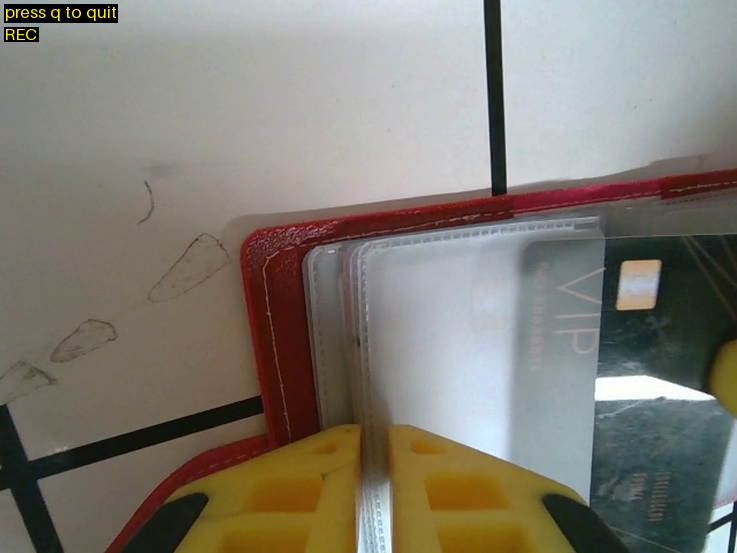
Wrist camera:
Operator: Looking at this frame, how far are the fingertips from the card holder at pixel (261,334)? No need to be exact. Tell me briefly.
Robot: Something like 3 centimetres.
